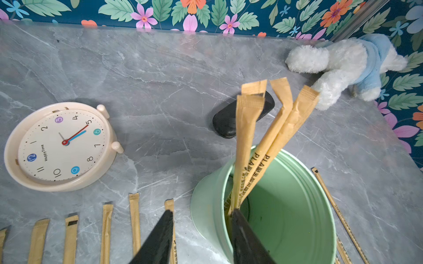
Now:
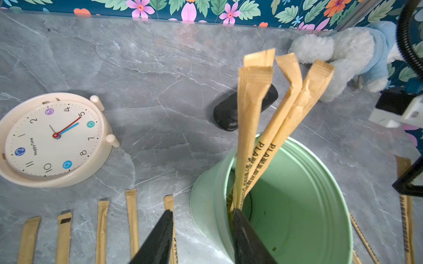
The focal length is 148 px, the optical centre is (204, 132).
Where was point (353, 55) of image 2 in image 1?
[347, 65]
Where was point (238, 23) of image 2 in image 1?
[237, 33]
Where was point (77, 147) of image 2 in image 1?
[84, 153]
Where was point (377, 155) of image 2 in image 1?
[371, 162]
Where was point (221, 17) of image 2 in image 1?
[221, 27]
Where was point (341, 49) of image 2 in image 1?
[336, 59]
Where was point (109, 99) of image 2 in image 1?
[114, 107]
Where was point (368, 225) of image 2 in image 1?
[361, 230]
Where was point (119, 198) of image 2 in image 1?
[123, 202]
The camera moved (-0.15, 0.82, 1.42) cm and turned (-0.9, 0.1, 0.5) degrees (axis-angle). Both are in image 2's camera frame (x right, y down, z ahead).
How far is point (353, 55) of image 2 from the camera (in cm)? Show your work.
In image 1: (347, 65)
Lens distortion: small, but non-square pixels can throw off triangulation
Estimated depth ≈ 36.3 cm
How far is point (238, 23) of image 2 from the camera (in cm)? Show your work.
In image 1: (237, 33)
Lens distortion: small, but non-square pixels can throw off triangulation
Estimated depth ≈ 45.6 cm
